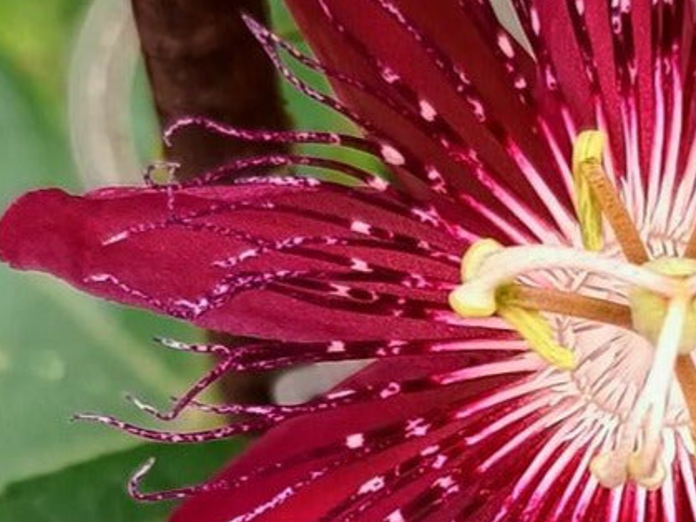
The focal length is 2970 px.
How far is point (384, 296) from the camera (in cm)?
23.5
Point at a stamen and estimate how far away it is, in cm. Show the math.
Pixel: (602, 200)
Endpoints: (577, 133), (638, 265)
Size in pixels = √((638 - 577)² + (265 - 133)²) = 145 px
Actual size ≈ 1.2 cm
Depth = focal length × actual size / size in pixels = 2970 × 1.2 / 145 = 24.6 cm
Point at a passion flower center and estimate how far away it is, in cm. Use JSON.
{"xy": [673, 300], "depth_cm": 24.6}
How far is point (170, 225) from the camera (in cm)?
22.1
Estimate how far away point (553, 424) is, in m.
0.251
